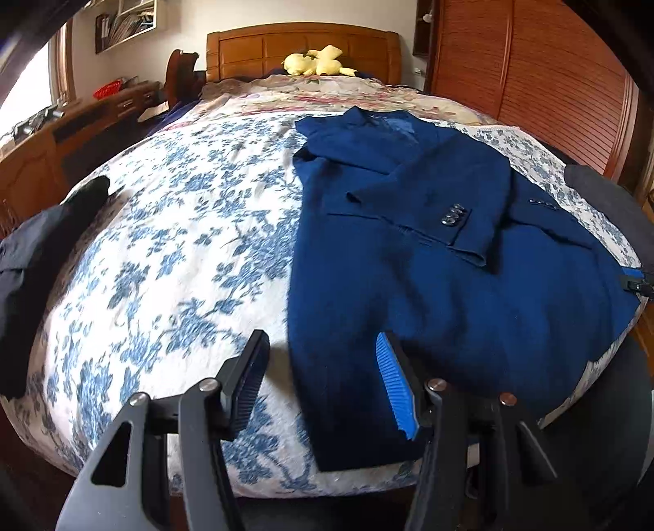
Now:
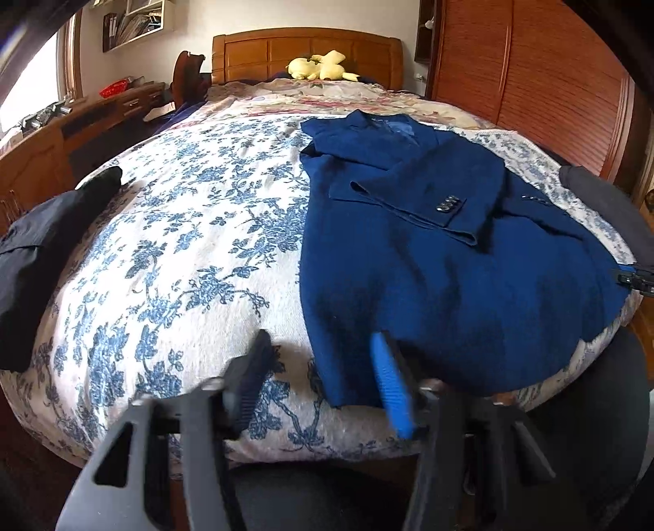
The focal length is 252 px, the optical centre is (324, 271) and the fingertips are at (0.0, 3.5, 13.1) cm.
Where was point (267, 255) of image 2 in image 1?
[252, 284]
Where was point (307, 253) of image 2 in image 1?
[297, 281]
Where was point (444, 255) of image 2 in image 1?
[447, 274]
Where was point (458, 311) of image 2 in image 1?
[463, 338]
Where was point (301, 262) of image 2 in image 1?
[290, 293]
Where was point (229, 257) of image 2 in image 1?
[213, 286]
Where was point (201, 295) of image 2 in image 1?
[181, 336]
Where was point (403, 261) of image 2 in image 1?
[404, 288]
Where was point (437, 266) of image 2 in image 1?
[441, 291]
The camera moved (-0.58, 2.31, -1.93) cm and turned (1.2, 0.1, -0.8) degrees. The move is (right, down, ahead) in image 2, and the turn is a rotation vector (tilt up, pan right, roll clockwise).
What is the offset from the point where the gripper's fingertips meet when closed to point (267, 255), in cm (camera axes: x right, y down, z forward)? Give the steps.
Match in image 1: (252, 284)
Lens distortion: small
With the camera's turn undone = (252, 284) rotated by (-1.2, -0.1, 0.8) degrees = (251, 288)
Parallax in y = 288 − 255 = 33 px
Pixels from centre = 288 − 271 = 17 px
Depth = (focal length × move down − pixels from centre × move ahead) ÷ parallax = (252 × 2.31 − 17 × (-1.93)) ÷ 33 = (582.12 − (-32.81)) ÷ 33 = 614.93 ÷ 33 = 18.6 cm
Right of the camera = (x − centre x) × depth ÷ focal length = (267 − 324) × 18.6 ÷ 252 = -4.2 cm
Down from the camera = (y − centre y) × depth ÷ focal length = (255 − 271) × 18.6 ÷ 252 = -1.2 cm
From the fingertips = (right, down, depth) − fingertips = (-4.2, -1.2, 18.6) − (0.0, 3.5, 13.1) = (-4.2, -4.7, 5.5) cm
If I closed now, would that point be between the fingertips? no
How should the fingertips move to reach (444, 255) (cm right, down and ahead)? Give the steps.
Match in image 1: (447, 274)
Lens distortion: too large to triangulate
Depth ≈ 17.7 cm
Right of the camera ≈ 9.2 cm
Down from the camera ≈ -1.3 cm
From the fingertips = (right, down, depth) − fingertips = (9.2, -1.3, 17.7) − (0.0, 3.5, 13.1) = (9.2, -4.8, 4.6) cm
If I closed now, would that point be between the fingertips? no
